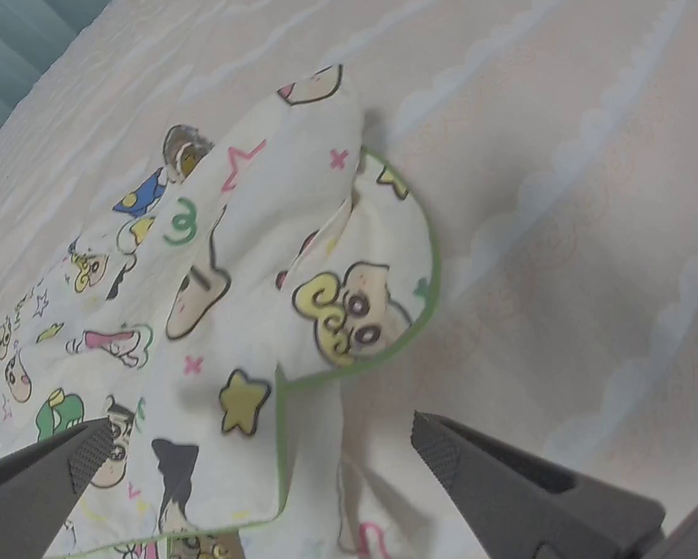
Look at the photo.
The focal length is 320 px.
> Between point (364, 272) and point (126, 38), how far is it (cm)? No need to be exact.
56
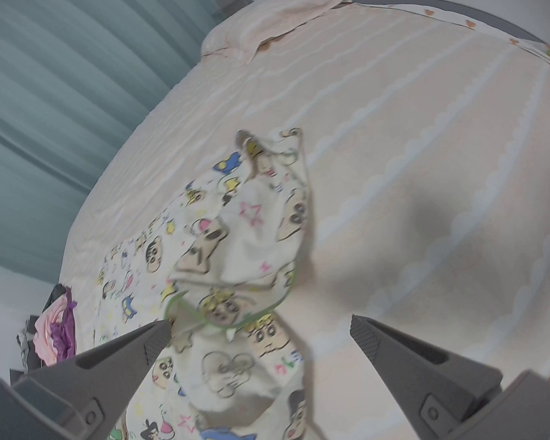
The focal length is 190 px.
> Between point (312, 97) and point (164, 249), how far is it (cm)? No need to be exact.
30
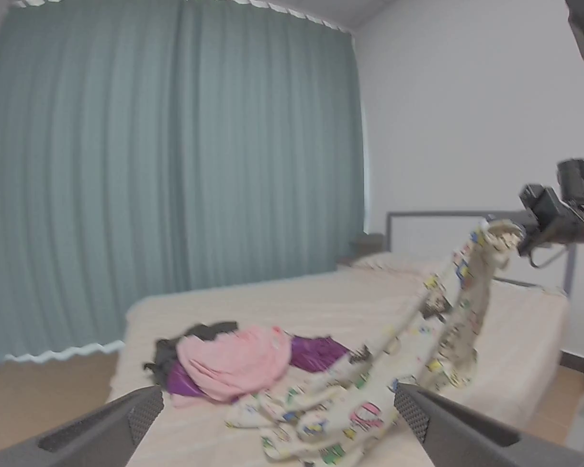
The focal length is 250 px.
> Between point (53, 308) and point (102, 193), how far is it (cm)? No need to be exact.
87
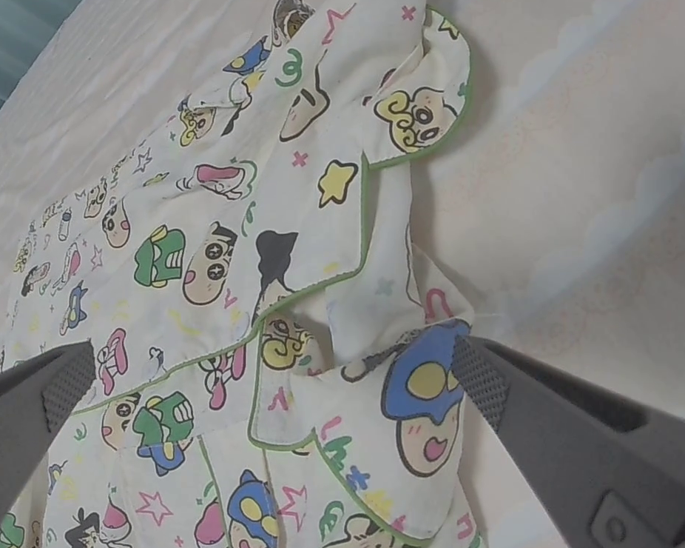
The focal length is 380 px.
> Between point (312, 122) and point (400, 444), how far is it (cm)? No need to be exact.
14
